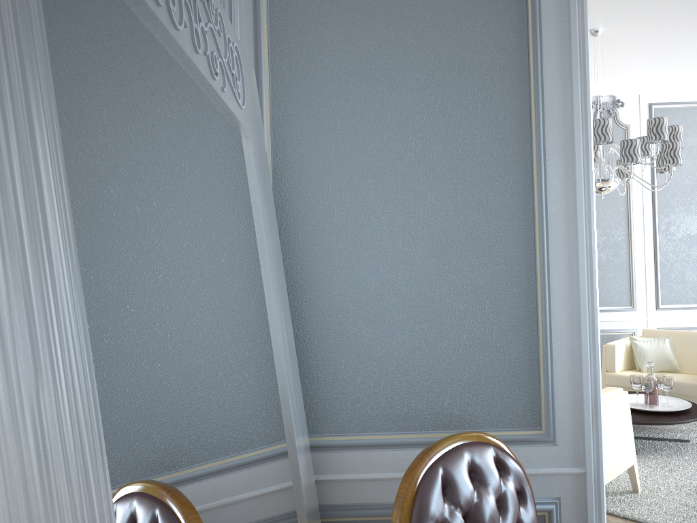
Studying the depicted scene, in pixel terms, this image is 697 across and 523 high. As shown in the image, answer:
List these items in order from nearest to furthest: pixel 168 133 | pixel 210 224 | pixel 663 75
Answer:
pixel 168 133 < pixel 210 224 < pixel 663 75

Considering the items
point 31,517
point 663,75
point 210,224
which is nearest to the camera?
point 31,517

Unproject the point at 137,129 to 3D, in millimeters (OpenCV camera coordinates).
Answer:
(-216, -124, 618)

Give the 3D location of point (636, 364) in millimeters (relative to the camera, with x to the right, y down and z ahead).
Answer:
(2281, 902, 4787)

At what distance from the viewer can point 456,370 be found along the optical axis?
1711mm

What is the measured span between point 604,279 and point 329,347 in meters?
4.32

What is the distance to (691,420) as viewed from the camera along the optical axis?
3676 millimetres

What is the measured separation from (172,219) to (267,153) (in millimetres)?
1044

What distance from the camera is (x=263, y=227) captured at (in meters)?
1.41

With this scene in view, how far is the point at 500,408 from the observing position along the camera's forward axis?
1710mm

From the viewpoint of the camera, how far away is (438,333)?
5.62ft

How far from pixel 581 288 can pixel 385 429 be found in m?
0.68

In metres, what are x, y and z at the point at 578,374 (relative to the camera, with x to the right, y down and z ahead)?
(0.65, 0.35, 1.71)

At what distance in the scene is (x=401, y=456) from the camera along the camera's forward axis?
1.71 meters

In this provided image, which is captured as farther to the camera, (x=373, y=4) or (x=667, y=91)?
(x=667, y=91)

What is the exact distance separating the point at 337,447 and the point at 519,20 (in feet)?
4.32

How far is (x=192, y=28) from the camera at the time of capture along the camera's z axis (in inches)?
35.2

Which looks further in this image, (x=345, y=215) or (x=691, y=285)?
(x=691, y=285)

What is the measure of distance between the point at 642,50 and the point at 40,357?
4.96m

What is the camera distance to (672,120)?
5374 mm

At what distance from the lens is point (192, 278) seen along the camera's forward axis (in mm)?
746

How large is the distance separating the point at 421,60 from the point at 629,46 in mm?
3324

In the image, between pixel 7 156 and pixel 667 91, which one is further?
pixel 667 91
